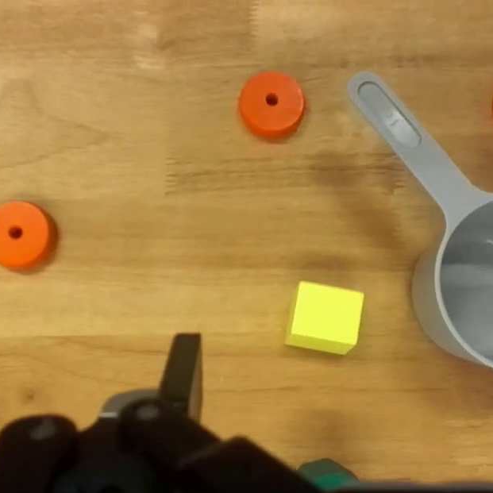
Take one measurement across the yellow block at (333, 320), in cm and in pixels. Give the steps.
Real size ≈ 3.6 cm
Edge pixels: (290, 312), (359, 325)
Size in the image = √((359 - 290)² + (325 - 312)²) = 70 px
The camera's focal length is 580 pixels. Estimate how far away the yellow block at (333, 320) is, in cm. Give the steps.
Distance from the camera = focal length · real size / size in the image = 580 · 3.6 / 70 = 29.8 cm
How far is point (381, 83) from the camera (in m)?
0.282
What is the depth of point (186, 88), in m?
0.336
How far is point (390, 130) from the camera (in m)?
0.279
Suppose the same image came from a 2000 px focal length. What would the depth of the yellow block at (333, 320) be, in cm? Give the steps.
Distance from the camera = focal length · real size / size in the image = 2000 · 3.6 / 70 = 102.9 cm
